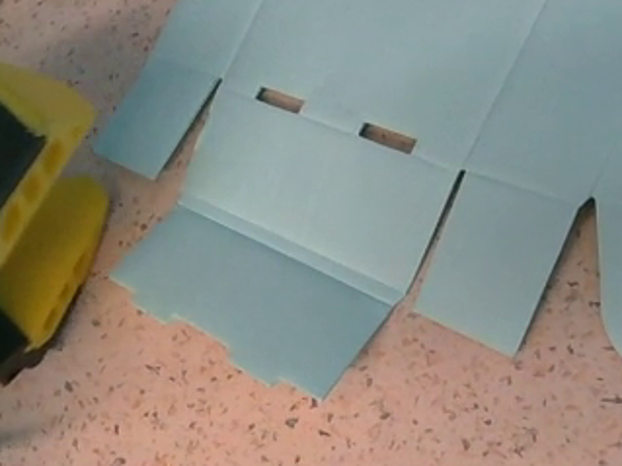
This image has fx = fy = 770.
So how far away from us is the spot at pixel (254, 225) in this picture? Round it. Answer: 27 centimeters
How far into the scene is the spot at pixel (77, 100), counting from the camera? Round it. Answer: 24 centimeters
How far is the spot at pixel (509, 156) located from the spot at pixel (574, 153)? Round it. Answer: 2 centimeters
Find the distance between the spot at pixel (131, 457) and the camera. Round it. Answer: 26 centimeters
